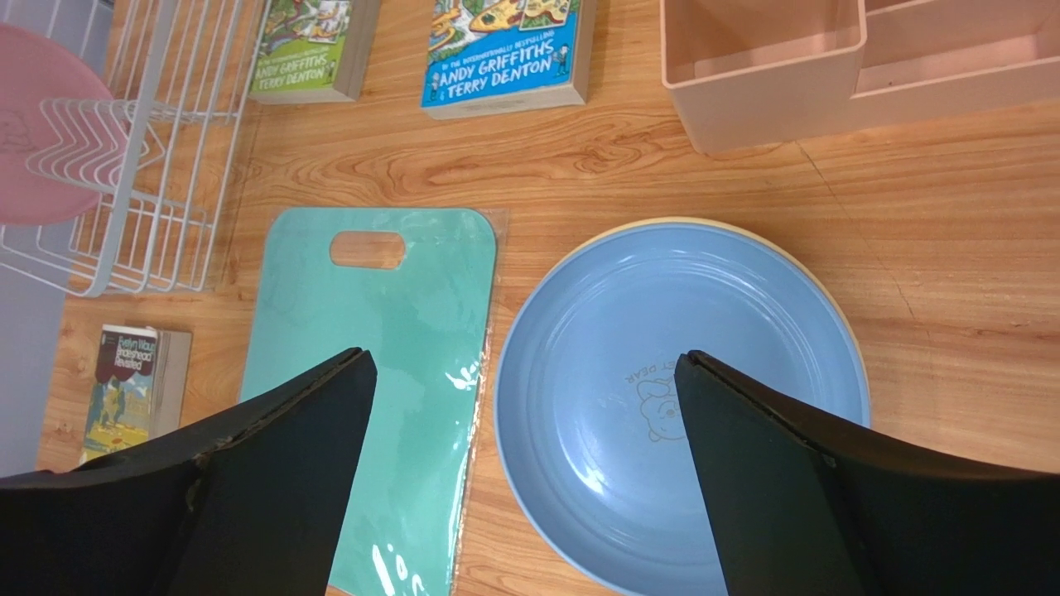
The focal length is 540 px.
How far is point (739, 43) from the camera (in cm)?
31.7
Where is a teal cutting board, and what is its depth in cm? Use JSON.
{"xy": [407, 311], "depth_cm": 41.6}
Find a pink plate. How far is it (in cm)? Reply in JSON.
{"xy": [45, 73], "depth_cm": 55.7}
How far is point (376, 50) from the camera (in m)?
0.47
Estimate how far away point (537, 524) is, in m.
0.30
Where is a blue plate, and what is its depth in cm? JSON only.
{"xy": [675, 286], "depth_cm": 31.4}
